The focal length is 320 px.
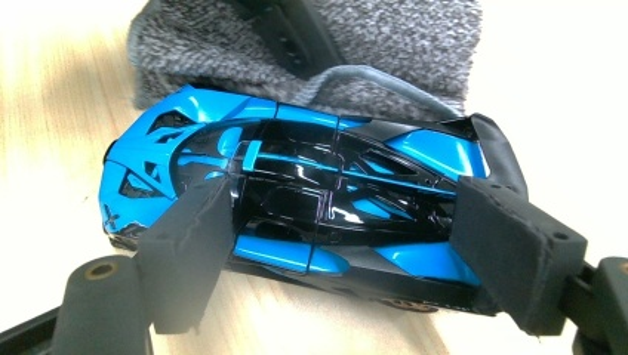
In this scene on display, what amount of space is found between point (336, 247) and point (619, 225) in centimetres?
12.5

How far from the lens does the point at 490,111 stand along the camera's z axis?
0.162m

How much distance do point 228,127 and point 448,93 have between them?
0.301 feet

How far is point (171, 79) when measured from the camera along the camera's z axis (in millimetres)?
136

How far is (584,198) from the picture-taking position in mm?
140

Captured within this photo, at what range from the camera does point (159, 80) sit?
0.452 ft

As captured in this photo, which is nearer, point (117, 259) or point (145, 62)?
point (117, 259)

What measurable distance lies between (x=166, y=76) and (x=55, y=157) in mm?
67

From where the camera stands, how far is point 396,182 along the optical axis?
10.7 centimetres

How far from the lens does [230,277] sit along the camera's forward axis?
4.79 inches

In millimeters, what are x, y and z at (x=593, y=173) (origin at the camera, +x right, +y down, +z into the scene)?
(127, -1, 145)

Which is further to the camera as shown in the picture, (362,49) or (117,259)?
(362,49)

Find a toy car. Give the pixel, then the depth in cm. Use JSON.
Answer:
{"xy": [296, 200], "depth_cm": 10.6}

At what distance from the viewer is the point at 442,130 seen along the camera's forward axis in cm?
11.8

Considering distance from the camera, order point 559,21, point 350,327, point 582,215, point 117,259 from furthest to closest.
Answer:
1. point 559,21
2. point 582,215
3. point 350,327
4. point 117,259

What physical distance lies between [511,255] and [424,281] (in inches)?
1.12

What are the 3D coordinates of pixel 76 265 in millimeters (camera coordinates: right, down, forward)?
(-92, 34, 124)

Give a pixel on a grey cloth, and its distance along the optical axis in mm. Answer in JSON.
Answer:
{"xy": [402, 39], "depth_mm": 128}

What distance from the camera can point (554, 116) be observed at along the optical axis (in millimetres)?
161
